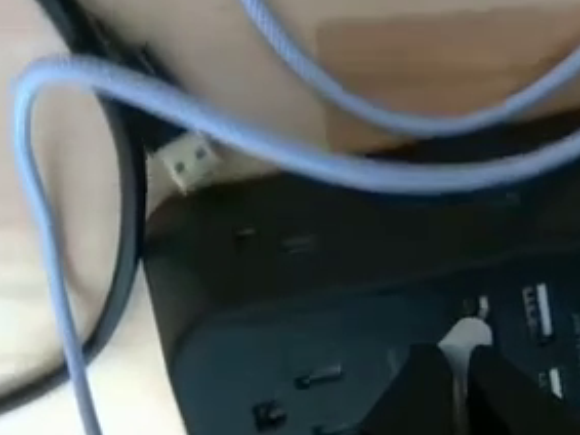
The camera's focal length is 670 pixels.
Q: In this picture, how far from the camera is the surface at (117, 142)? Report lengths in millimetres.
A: 168
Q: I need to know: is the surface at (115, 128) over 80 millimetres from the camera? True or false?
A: true
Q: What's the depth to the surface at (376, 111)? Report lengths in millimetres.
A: 162
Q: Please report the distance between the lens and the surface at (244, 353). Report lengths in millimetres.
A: 139
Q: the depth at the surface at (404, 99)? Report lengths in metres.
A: 0.162
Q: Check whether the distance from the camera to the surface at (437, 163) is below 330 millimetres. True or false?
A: true
